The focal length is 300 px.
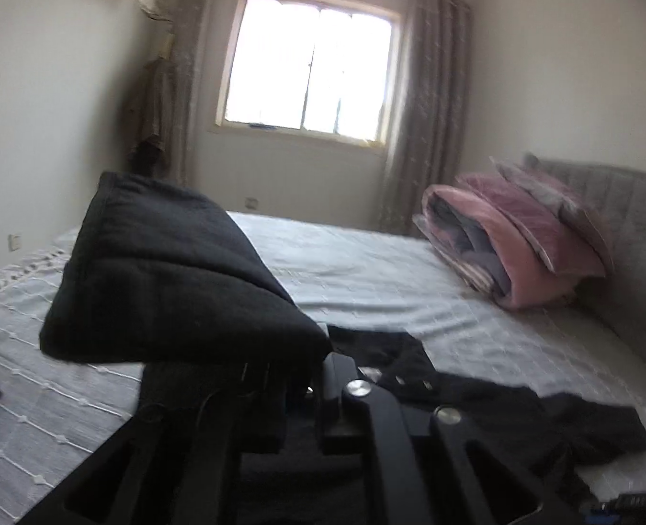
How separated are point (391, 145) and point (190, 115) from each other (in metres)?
1.501

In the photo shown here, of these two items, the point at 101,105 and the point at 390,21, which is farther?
the point at 390,21

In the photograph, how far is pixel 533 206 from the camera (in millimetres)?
857

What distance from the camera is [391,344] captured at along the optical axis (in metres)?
0.523

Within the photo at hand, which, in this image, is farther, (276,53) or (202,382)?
(276,53)

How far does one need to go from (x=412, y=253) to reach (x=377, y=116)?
4.710 ft

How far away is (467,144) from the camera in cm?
208.2

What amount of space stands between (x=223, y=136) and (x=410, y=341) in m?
1.980

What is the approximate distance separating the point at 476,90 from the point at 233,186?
2.107m

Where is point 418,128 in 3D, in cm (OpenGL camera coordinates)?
(74.2, 101.9, -203.0)

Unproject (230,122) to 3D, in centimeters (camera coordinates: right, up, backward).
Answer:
(-68.9, 105.9, -199.4)

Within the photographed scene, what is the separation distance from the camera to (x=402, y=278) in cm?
96.7

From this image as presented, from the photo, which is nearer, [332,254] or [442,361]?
[442,361]

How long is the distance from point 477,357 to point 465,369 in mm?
71

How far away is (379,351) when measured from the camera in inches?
19.87

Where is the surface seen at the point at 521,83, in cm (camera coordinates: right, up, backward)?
(138.0, 120.0, -140.3)

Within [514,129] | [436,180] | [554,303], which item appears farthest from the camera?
[436,180]

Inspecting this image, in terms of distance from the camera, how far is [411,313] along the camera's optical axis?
2.441 feet

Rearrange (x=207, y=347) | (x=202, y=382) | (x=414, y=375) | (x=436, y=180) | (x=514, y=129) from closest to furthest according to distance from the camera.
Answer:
1. (x=207, y=347)
2. (x=202, y=382)
3. (x=414, y=375)
4. (x=514, y=129)
5. (x=436, y=180)

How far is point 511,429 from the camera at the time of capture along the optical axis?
13.22 inches

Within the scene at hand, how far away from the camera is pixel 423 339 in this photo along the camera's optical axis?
0.631 m

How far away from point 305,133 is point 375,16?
1.278m

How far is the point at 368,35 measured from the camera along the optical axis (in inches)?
75.06
